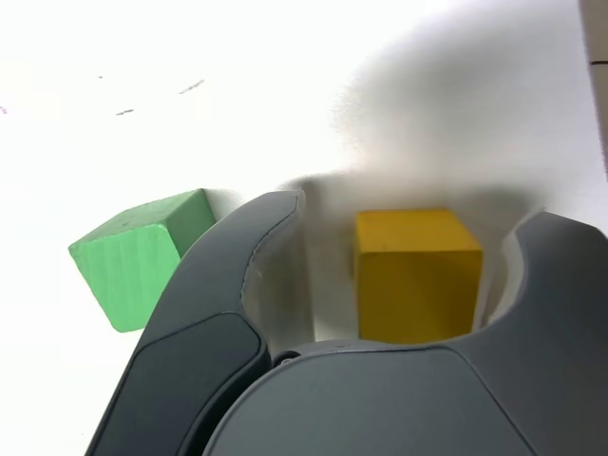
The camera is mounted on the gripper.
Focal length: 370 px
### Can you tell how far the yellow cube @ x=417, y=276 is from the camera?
Maybe 0.125 m.

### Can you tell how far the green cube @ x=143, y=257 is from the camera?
Maybe 0.132 m.

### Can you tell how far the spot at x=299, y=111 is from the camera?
Maybe 0.146 m.

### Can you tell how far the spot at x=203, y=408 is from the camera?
Maybe 0.059 m.

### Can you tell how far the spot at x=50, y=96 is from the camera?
Maybe 0.153 m.

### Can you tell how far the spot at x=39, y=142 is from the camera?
Maybe 0.161 m.

